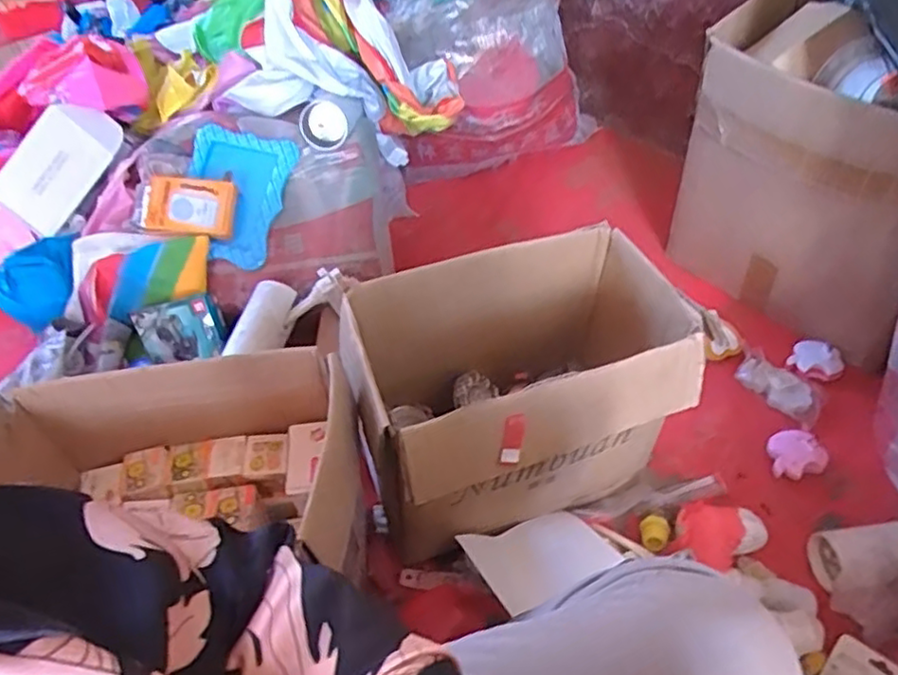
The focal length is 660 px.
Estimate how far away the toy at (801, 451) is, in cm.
94.4
